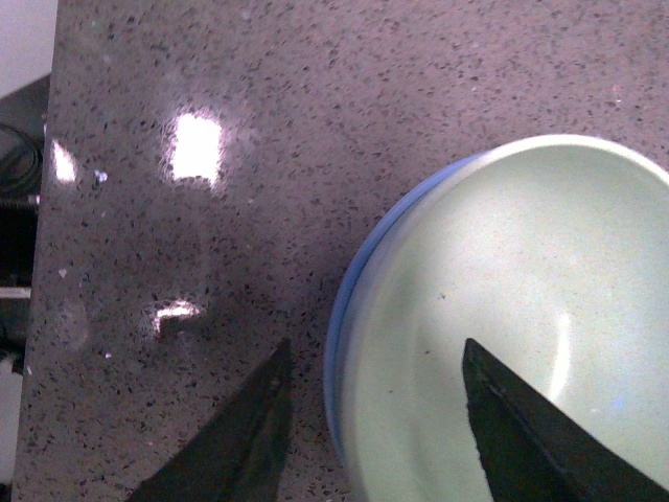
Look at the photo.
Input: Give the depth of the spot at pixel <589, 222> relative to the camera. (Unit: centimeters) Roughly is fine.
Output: 15 cm
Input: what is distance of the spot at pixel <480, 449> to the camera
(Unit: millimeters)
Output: 91 mm
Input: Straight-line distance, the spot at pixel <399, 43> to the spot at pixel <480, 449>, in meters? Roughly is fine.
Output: 0.15 m
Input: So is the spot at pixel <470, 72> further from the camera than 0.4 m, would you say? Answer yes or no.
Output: No
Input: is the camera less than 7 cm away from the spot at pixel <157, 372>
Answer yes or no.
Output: No
